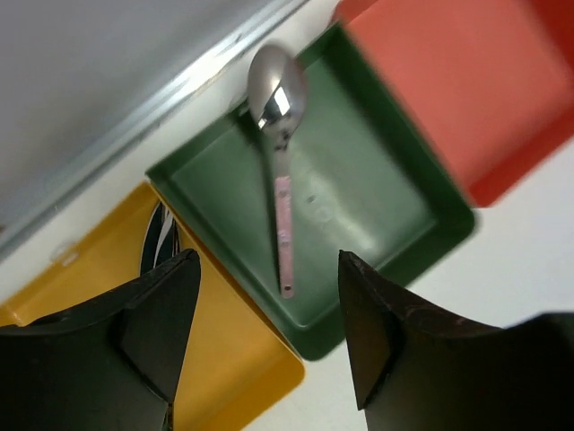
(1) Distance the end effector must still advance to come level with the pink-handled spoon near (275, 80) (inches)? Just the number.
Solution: 6.1
